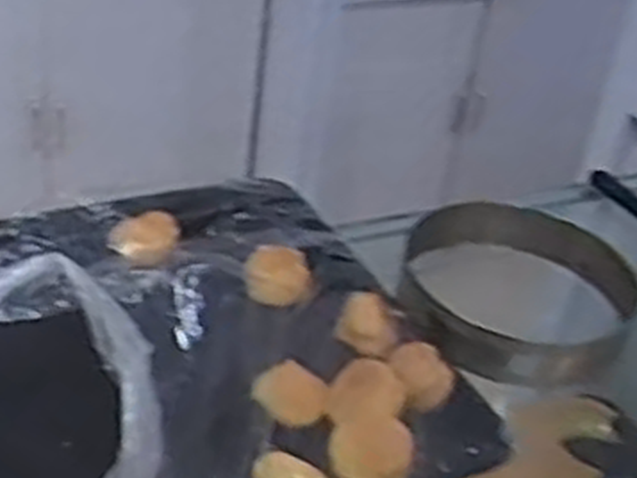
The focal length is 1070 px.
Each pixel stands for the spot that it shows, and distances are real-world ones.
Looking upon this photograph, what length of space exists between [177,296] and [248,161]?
1.561 meters

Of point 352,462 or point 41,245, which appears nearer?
point 352,462

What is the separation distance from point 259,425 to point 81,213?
0.875 ft

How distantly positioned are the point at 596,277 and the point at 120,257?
435 millimetres

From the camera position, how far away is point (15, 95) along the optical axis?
178.6cm

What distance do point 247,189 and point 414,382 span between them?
27.2 cm

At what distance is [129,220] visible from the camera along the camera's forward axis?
0.928 m

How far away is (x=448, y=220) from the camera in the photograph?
3.319 ft

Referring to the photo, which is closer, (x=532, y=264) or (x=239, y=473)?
(x=239, y=473)

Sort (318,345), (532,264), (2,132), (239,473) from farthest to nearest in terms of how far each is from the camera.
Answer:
(2,132) → (532,264) → (318,345) → (239,473)

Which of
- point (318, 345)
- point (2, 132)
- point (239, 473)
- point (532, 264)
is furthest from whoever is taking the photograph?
point (2, 132)

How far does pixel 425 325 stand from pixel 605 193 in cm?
34.7

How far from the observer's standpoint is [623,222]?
110.7 centimetres

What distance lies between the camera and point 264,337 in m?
0.806

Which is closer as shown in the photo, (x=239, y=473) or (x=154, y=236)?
(x=239, y=473)

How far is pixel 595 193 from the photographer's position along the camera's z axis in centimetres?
113.5

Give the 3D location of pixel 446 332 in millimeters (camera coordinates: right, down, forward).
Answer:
(102, 74, 858)

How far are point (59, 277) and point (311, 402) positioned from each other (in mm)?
241

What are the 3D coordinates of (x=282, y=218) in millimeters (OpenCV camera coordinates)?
(-32, -19, 965)

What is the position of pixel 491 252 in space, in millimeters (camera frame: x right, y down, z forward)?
(168, 13, 1054)

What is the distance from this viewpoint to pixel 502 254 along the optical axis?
1.056m

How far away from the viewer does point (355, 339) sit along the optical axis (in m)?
0.860

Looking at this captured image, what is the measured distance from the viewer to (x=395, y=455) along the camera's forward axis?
2.442 ft
